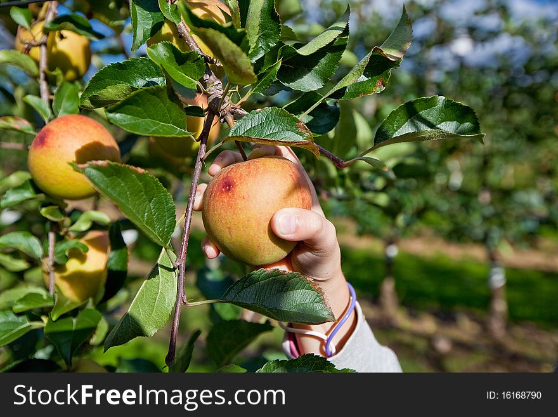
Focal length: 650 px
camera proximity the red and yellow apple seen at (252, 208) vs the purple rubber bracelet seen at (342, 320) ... red and yellow apple
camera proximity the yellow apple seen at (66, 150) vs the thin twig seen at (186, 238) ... thin twig
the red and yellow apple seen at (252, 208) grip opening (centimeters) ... 7.6
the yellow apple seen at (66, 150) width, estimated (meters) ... 0.071
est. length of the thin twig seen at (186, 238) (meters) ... 0.164
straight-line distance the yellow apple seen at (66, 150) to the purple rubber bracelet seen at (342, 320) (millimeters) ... 265
